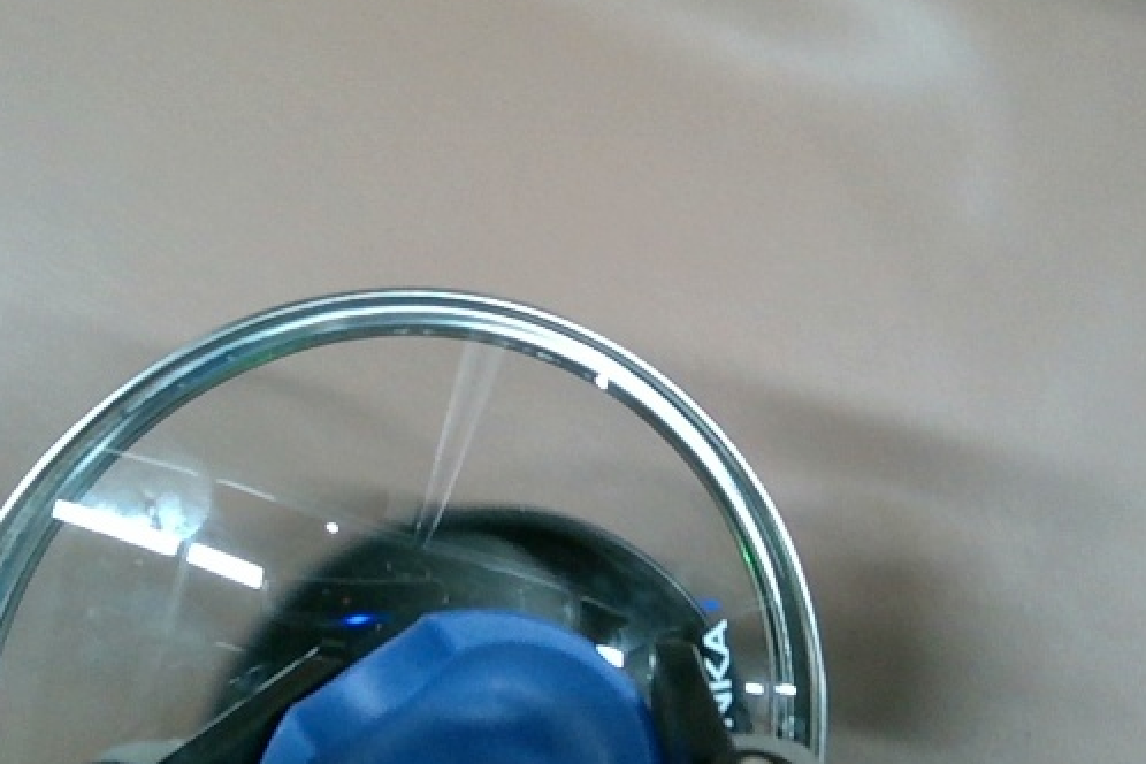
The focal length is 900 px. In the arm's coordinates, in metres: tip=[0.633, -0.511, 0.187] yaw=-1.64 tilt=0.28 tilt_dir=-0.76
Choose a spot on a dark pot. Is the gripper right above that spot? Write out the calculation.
Dark pot: at (509, 560)
Going straight down, the gripper lands at: (494, 717)
Offset right in the picture ~ 0.010 m
Offset up in the picture ~ 0.025 m
Picture right, in the arm's axes = (cos(yaw), sin(yaw)) = (cos(-1.64), sin(-1.64)) = (-0.069, -0.998)
Picture up, in the arm's axes = (-sin(yaw), cos(yaw)) = (0.998, -0.069)
Move = offset right * picture right + offset up * picture up = 0.010 * (-0.069, -0.998) + 0.025 * (0.998, -0.069) = (0.024, -0.012) m
Target = tip + move = (0.633, -0.511) + (0.024, -0.012) = (0.657, -0.523) m
Length of the move = sqrt(0.024**2 + (-0.012)**2) = 0.027 m
Lined up (within 0.02 m)? 0.027 >= 0.02, so no
